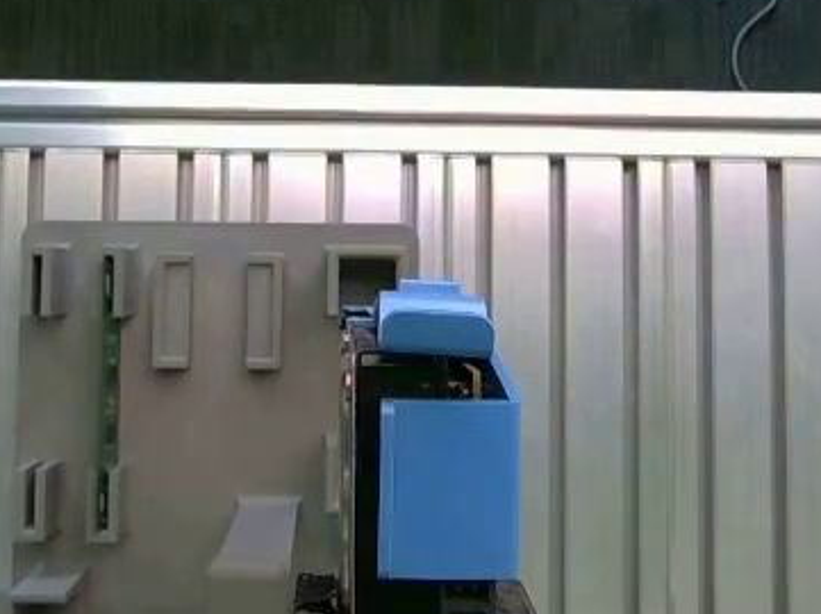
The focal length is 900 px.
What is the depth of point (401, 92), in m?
0.483
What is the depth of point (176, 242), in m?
0.466
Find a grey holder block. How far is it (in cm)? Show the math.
Position in the image: (249, 608)
Edge pixels: (210, 565), (292, 573)
Size in pixels = sqrt((292 - 210)^2 + (573 - 565)^2) = 82 px
Actual size ≈ 3.0 cm
Depth = focal length * actual size / size in pixels = 900 * 3.0 / 82 = 32.9 cm
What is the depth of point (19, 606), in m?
0.424
